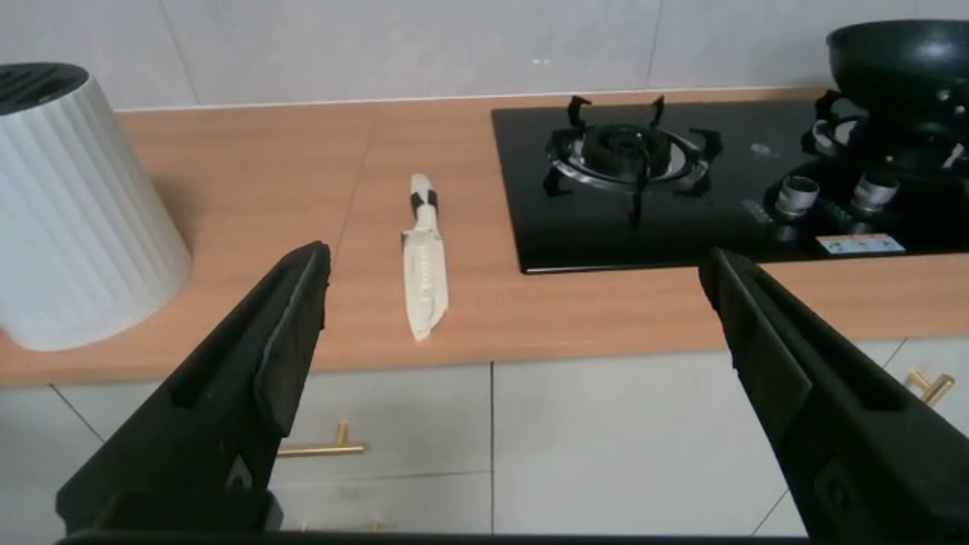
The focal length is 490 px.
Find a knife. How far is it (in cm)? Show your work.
Location: (427, 273)
Opposite edges: (403, 258), (444, 255)
Size in the image = √((444 - 403)² + (258 - 255)²) = 41 px
True size ≈ 3.9 cm
Depth = focal length · true size / size in the image = 490 · 3.9 / 41 = 46.6 cm
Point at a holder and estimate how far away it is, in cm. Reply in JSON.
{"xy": [76, 205], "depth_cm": 37.8}
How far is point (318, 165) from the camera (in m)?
0.630
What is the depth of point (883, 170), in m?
0.574
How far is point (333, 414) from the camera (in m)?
0.506
